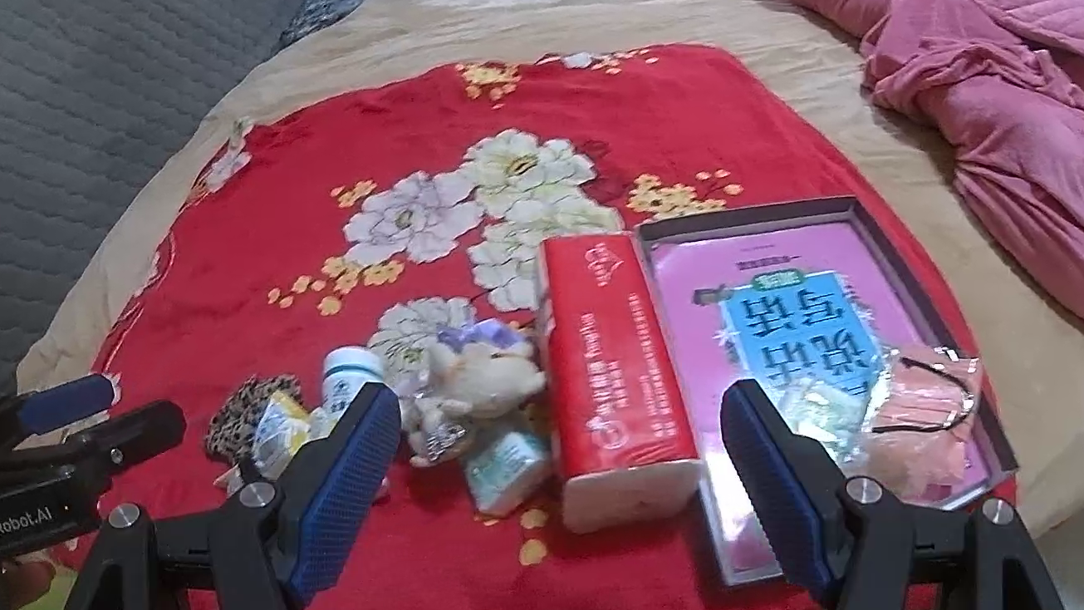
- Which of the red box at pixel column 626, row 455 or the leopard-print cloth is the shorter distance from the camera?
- The red box.
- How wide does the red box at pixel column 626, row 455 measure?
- Approximately 6.9 centimeters.
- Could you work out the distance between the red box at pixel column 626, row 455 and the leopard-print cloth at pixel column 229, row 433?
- Approximately 31.2 centimeters.
